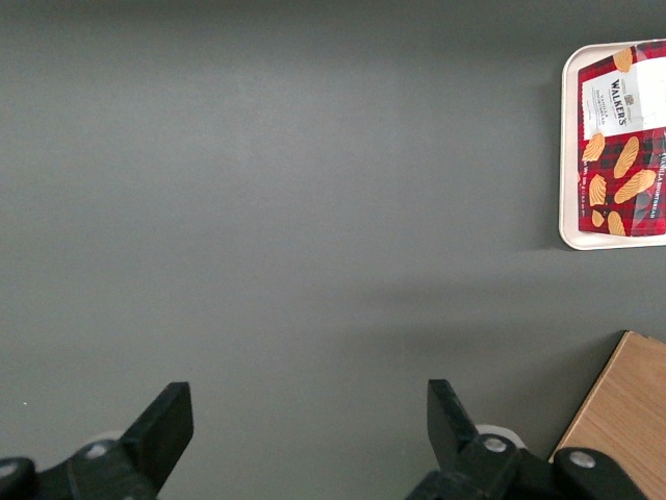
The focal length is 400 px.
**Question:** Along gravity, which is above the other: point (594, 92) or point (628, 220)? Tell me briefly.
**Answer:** Point (628, 220) is higher.

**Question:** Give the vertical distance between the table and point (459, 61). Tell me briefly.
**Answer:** Its height is 0.0 centimetres.

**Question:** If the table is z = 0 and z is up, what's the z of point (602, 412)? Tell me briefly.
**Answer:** Its height is 4.4 centimetres.

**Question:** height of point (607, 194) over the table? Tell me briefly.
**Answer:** Its height is 5.4 centimetres.

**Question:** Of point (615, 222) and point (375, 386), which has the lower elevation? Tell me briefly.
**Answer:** It's point (375, 386).

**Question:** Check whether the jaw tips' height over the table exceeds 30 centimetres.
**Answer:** yes

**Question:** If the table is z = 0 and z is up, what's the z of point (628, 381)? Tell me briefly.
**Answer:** It's 5.2 centimetres up.

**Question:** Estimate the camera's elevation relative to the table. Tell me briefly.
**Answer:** The camera is at 56.2 centimetres.

